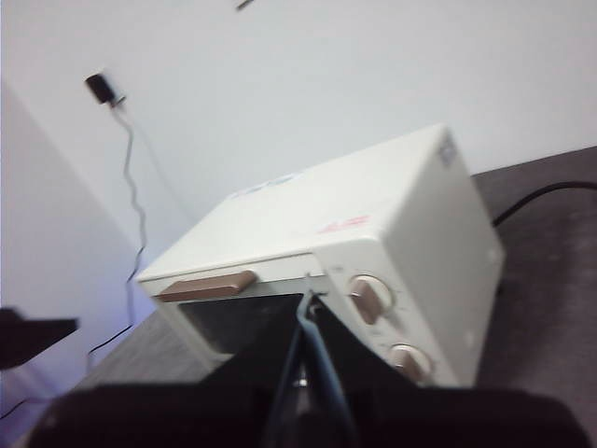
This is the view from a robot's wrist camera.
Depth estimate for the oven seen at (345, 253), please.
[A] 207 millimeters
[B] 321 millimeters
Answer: B
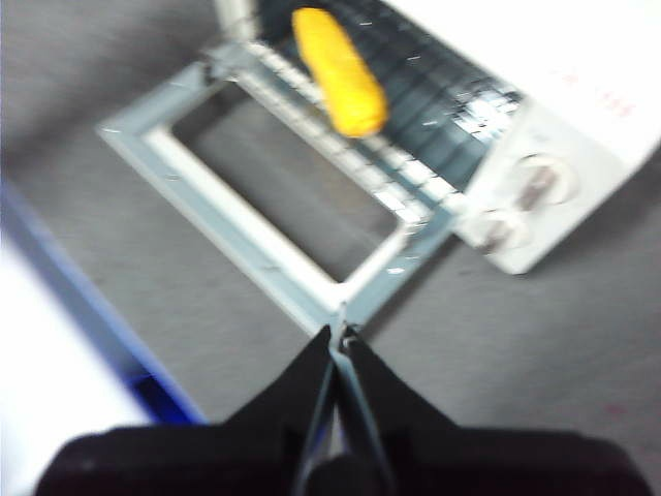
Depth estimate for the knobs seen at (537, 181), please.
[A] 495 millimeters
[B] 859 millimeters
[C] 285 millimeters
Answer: C
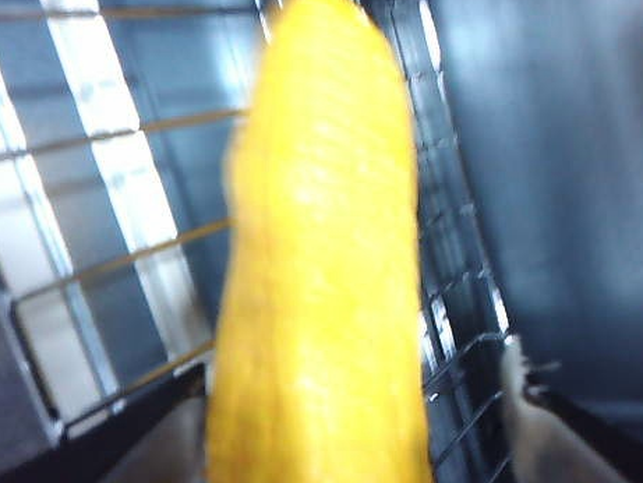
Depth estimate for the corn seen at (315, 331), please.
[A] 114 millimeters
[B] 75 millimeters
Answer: A
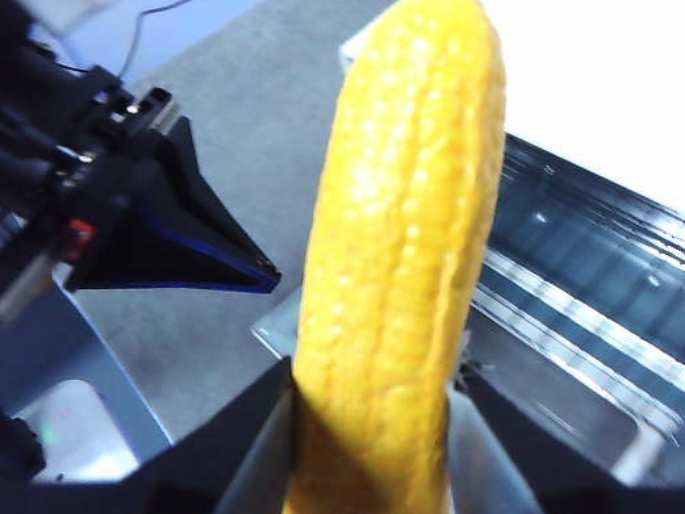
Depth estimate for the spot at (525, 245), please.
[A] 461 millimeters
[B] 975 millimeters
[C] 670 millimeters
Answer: A
